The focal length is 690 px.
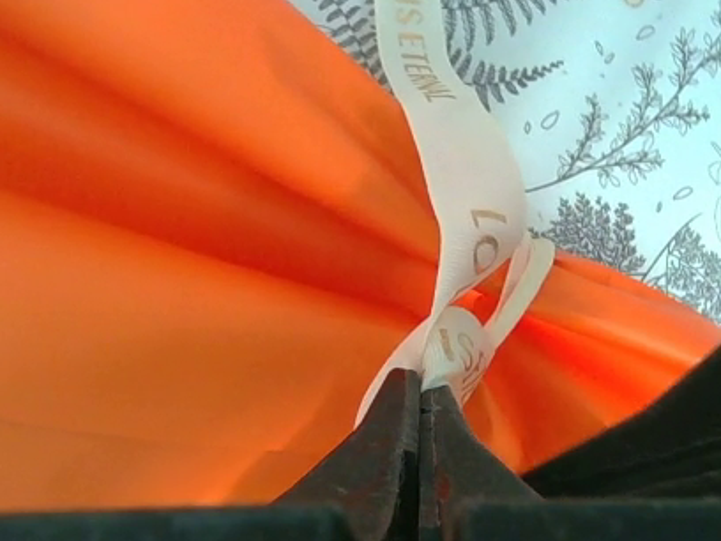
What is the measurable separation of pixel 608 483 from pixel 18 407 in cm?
14.0

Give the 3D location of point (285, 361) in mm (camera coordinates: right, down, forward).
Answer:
(-20, 25, 193)

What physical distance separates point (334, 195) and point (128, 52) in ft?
0.220

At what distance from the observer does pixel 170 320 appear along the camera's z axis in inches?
7.25

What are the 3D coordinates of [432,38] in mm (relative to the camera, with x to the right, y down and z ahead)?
(24, -78, 234)

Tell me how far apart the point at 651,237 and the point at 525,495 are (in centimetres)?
20.4

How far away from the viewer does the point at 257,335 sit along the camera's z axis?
0.626ft

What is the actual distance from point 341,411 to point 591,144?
0.141 meters

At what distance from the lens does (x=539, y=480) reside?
0.125 meters

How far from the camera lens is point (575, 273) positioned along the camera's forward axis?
8.67 inches

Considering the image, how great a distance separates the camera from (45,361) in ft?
0.573

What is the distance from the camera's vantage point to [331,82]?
207 mm

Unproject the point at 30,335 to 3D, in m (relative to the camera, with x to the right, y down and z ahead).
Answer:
(-0.080, 0.016, 0.174)

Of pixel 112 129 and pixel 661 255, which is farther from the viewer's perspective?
pixel 661 255

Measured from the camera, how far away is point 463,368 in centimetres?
15.3

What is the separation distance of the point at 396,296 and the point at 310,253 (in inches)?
1.18

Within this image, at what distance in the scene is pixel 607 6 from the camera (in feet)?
0.850

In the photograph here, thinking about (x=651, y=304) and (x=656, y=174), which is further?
(x=656, y=174)

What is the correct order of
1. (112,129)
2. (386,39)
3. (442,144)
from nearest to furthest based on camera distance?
(442,144)
(112,129)
(386,39)

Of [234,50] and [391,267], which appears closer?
[234,50]

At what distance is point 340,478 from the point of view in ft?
0.287

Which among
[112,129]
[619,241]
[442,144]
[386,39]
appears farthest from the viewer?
[619,241]

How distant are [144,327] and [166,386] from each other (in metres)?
0.016
